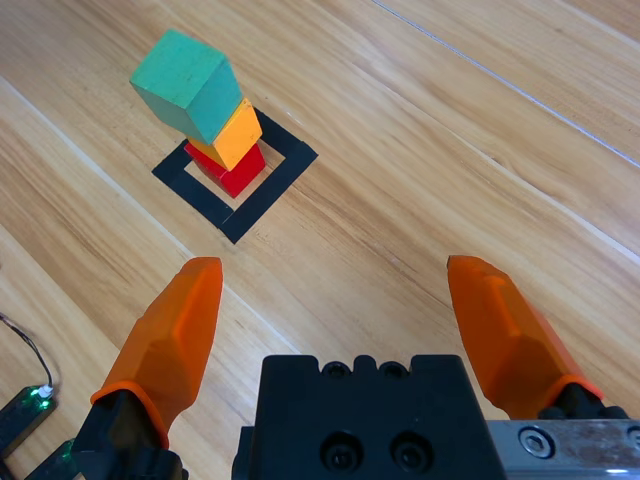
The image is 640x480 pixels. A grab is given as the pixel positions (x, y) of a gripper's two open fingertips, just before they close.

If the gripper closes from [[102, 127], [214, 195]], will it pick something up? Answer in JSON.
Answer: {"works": false, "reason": "misses"}

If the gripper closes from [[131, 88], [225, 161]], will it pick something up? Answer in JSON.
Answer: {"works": true}

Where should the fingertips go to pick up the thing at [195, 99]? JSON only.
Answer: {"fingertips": [[138, 140], [260, 72]]}

